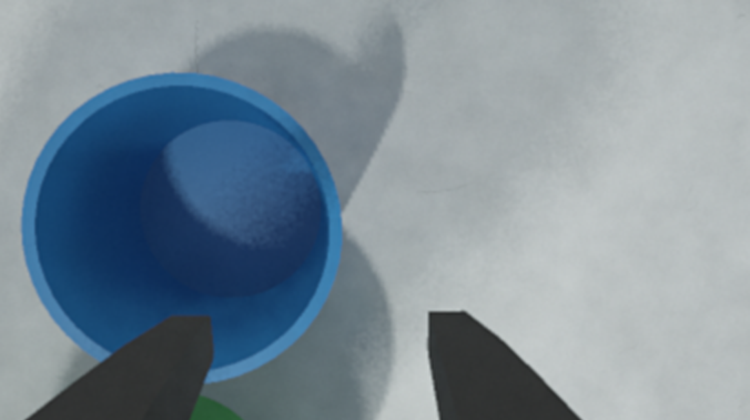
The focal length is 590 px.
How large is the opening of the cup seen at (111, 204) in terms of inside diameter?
9 centimetres
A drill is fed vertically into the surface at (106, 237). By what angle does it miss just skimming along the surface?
3°
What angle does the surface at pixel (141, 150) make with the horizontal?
86°
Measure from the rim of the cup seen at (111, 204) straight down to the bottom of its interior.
9 centimetres
